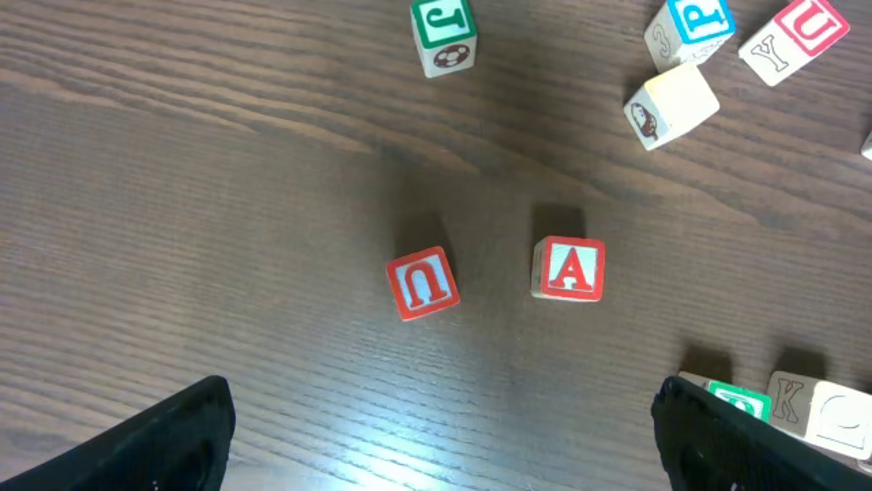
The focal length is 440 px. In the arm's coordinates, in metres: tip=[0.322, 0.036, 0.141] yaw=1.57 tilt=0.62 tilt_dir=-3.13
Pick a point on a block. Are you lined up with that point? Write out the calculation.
Block: at (418, 272)
Spot straight below the gripper: (438, 352)
Error right in the picture ≈ -0.010 m
Error up in the picture ≈ 0.040 m
Picture right, in the arm's axes = (cos(yaw), sin(yaw)) = (cos(1.57), sin(1.57)) = (0.001, 1.000)
Picture up, in the arm's axes = (-sin(yaw), cos(yaw)) = (-1.000, 0.001)
Move = error right × picture right + error up × picture up = -0.010 × (0.001, 1.000) + 0.040 × (-1.000, 0.001) = (-0.040, -0.010) m
Target = tip + move = (0.322, 0.036) + (-0.040, -0.010) = (0.282, 0.026) m
Length of the move = √((-0.040)² + (-0.010)²) = 0.041 m
Lined up (within 0.02 m)? 0.041 ≥ 0.02, so no
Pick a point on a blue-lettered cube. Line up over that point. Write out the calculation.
Blue-lettered cube: at (691, 26)
Spot straight below the gripper: (438, 352)
Error right in the picture ≈ 0.133 m
Error up in the picture ≈ 0.171 m
Picture right, in the arm's axes = (cos(yaw), sin(yaw)) = (cos(1.57), sin(1.57)) = (0.001, 1.000)
Picture up, in the arm's axes = (-sin(yaw), cos(yaw)) = (-1.000, 0.001)
Move = error right × picture right + error up × picture up = 0.133 × (0.001, 1.000) + 0.171 × (-1.000, 0.001) = (-0.171, 0.133) m
Target = tip + move = (0.322, 0.036) + (-0.171, 0.133) = (0.151, 0.169) m
Length of the move = √((-0.171)² + 0.133²) = 0.217 m
Lined up already (within 0.02 m)? 0.217 ≥ 0.02, so no
